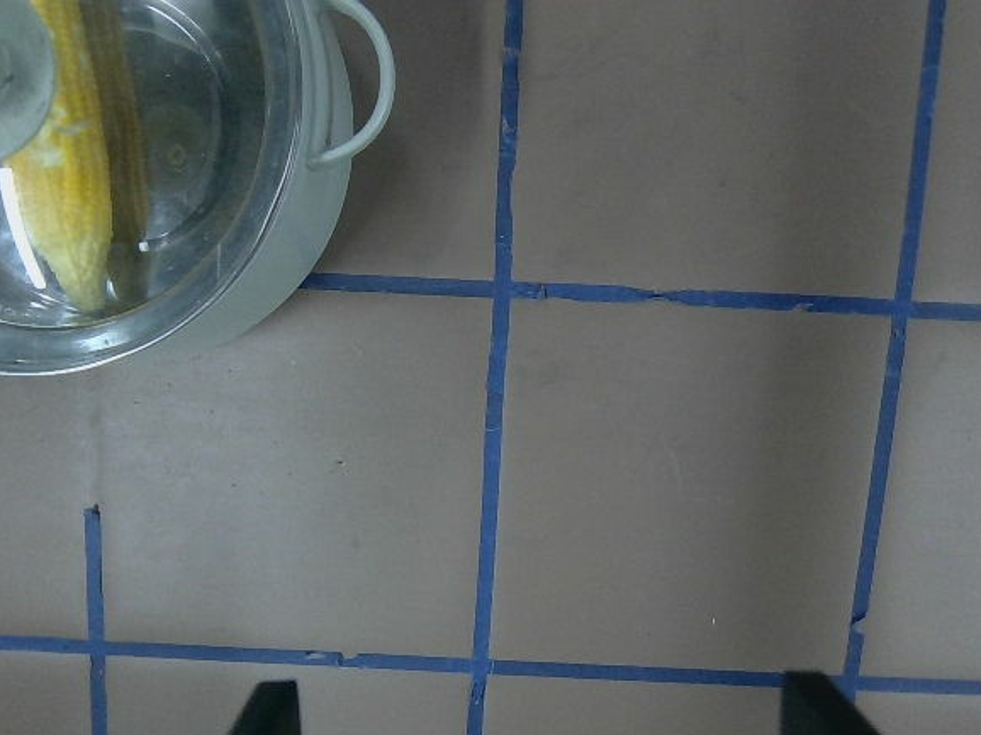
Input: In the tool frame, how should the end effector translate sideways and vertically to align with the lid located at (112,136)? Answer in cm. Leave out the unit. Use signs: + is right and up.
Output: -19.9, 16.8
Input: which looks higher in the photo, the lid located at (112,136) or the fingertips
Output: the lid located at (112,136)
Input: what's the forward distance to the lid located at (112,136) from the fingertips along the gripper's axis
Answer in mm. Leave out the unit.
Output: 262
